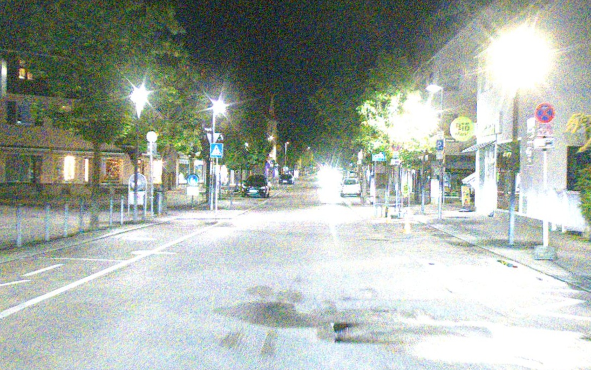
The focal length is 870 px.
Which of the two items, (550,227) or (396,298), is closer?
(396,298)

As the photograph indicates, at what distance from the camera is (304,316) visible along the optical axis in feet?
33.7

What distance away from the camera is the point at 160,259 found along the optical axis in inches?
699

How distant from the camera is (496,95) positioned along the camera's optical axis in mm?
36167

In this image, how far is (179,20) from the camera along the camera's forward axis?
84.5 ft

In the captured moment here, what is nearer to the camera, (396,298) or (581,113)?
(396,298)

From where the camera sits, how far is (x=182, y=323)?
9724 millimetres

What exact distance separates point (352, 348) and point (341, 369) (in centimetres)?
96

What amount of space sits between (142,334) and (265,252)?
34.3ft

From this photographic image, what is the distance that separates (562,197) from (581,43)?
4768 millimetres

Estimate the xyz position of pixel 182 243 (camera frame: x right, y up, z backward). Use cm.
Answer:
(-281, -140, -2184)

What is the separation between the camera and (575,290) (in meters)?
12.7

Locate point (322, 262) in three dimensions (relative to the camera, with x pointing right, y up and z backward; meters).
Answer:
(0.53, -1.44, -16.98)

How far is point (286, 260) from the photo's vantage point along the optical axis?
690 inches

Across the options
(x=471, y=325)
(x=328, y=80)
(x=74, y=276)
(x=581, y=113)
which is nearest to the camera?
(x=471, y=325)

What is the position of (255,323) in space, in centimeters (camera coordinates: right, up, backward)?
(-44, -147, -981)

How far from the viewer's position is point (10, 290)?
12349 millimetres

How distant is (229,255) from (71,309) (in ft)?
26.5

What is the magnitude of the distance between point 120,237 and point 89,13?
582 centimetres

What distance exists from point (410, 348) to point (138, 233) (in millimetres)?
18243

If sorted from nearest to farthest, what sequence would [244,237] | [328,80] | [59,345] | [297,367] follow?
[297,367]
[59,345]
[244,237]
[328,80]

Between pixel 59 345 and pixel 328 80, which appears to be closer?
pixel 59 345

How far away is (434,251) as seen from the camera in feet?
64.3
